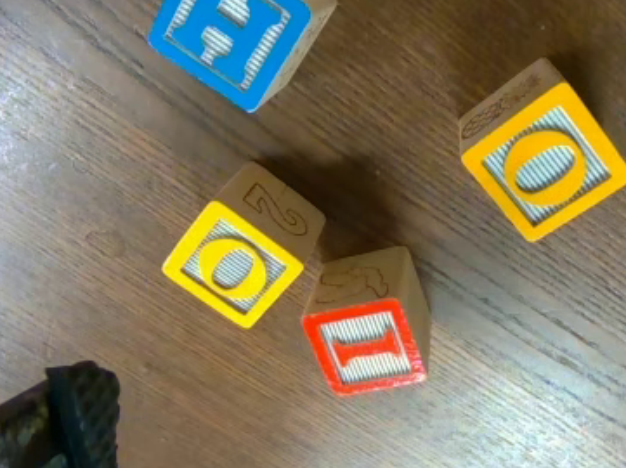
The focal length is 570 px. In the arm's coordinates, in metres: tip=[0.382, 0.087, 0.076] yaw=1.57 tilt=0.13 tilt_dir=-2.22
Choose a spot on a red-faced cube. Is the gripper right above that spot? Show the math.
Red-faced cube: pixel (368, 319)
Where the gripper would land: (420, 201)
Error right in the picture ≈ -0.012 m
Error up in the picture ≈ -0.024 m
Picture right, in the arm's axes = (cos(yaw), sin(yaw)) = (cos(1.57), sin(1.57)) = (0.001, 1.000)
Picture up, in the arm's axes = (-sin(yaw), cos(yaw)) = (-1.000, 0.001)
Move = error right × picture right + error up × picture up = -0.012 × (0.001, 1.000) + (-0.024) × (-1.000, 0.001) = (0.024, -0.012) m
Goal = tip + move = (0.382, 0.087) + (0.024, -0.012) = (0.406, 0.075) m
Length of the move = √(0.024² + (-0.012)²) = 0.027 m
Lined up (within 0.02 m)? 0.027 ≥ 0.02, so no
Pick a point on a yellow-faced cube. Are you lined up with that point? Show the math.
Yellow-faced cube: pixel (541, 158)
Where the gripper would land: (420, 201)
Error right in the picture ≈ 0.030 m
Error up in the picture ≈ 0.025 m
Picture right, in the arm's axes = (cos(yaw), sin(yaw)) = (cos(1.57), sin(1.57)) = (0.001, 1.000)
Picture up, in the arm's axes = (-sin(yaw), cos(yaw)) = (-1.000, 0.001)
Move = error right × picture right + error up × picture up = 0.030 × (0.001, 1.000) + 0.025 × (-1.000, 0.001) = (-0.025, 0.030) m
Goal = tip + move = (0.382, 0.087) + (-0.025, 0.030) = (0.357, 0.117) m
Length of the move = √((-0.025)² + 0.030²) = 0.039 m
Lined up (within 0.02 m)? 0.039 ≥ 0.02, so no
